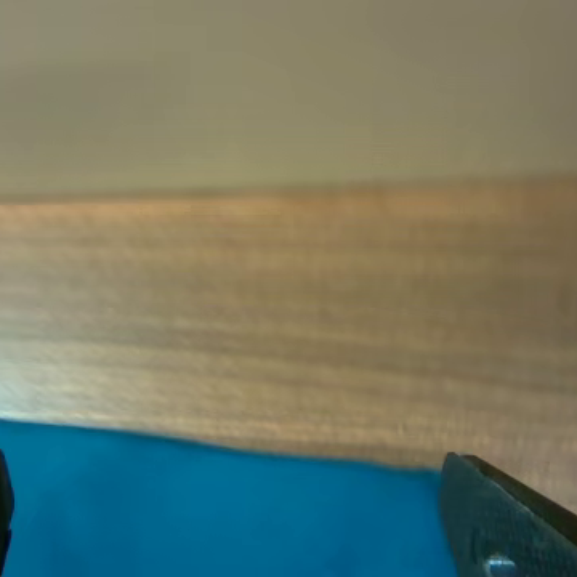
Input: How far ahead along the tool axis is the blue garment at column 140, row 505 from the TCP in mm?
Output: About 112 mm.
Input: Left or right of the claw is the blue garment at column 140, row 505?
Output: Left.
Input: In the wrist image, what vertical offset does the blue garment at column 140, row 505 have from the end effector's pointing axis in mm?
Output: 130 mm down.
